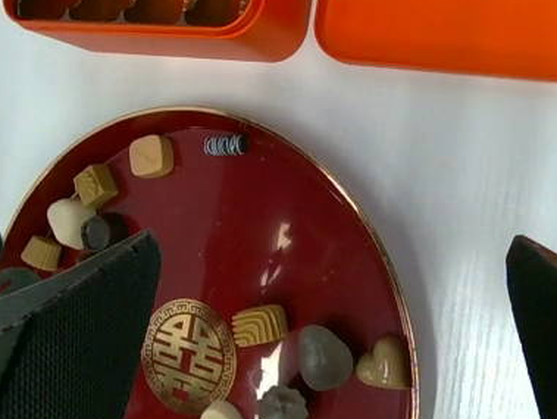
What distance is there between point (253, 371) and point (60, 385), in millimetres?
248 mm

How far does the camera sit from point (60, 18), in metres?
0.353 m

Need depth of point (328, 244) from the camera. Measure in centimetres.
32.1 cm

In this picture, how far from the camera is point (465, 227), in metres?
0.290 m

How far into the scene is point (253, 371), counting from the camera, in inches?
13.5 in

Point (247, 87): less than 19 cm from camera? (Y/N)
N

